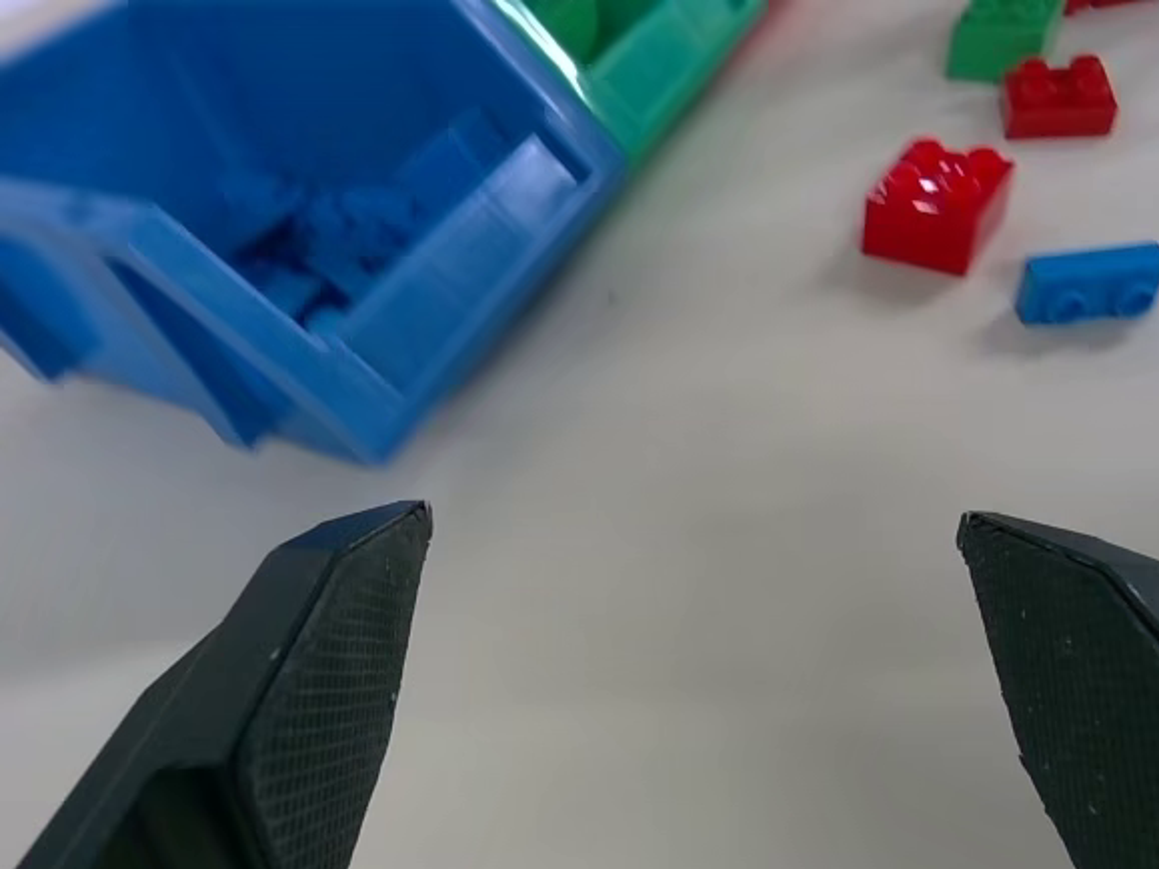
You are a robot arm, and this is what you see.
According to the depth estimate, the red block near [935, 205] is 8 inches from the camera.
